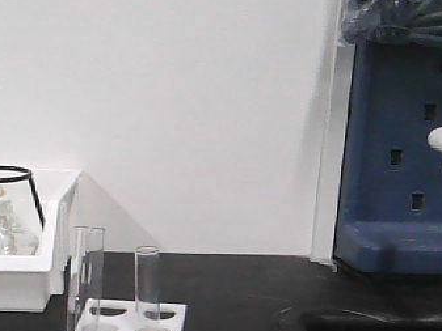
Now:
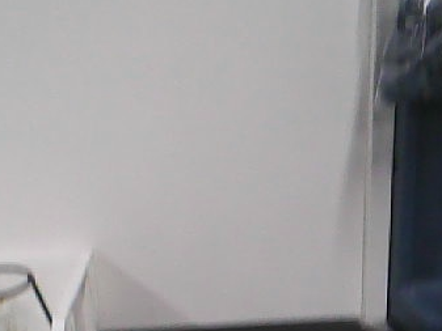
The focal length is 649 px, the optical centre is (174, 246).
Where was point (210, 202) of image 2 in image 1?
[188, 135]
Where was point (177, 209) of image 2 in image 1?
[159, 140]
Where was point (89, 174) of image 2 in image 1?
[85, 100]
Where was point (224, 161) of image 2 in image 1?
[204, 100]
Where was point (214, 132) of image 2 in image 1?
[197, 73]
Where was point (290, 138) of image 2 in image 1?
[262, 84]
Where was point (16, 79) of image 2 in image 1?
[29, 8]
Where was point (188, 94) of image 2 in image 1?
[177, 37]
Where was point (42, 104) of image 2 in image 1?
[49, 32]
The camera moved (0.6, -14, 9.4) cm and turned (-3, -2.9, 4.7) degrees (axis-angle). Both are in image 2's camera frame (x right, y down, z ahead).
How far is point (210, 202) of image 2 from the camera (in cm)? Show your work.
Match in image 1: (188, 135)
Lens distortion: small
Corrected for the turn = (188, 135) rotated by (3, 2.9, -4.7) degrees = (211, 97)
Shift in y = 97 - 202 = -105 px
Pixels from centre = 97 - 246 = -149 px
Depth = (focal length * move down - pixels from centre * move ahead) / shift = (649 * (-14) - (-149) * 9.4) / (-105) = (-9086 - (-1400.6)) / (-105) = -7685.4 / (-105) = 73.2 cm
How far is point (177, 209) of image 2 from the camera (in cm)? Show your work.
Match in image 1: (159, 140)
Lens distortion: small
Corrected for the turn = (159, 140) rotated by (3, 2.9, -4.7) degrees = (182, 105)
Shift in y = 105 - 209 = -104 px
Pixels from centre = 105 - 246 = -141 px
Depth = (focal length * move down - pixels from centre * move ahead) / shift = (649 * (-14) - (-141) * 9.4) / (-104) = (-9086 - (-1325.4)) / (-104) = -7760.6 / (-104) = 74.6 cm
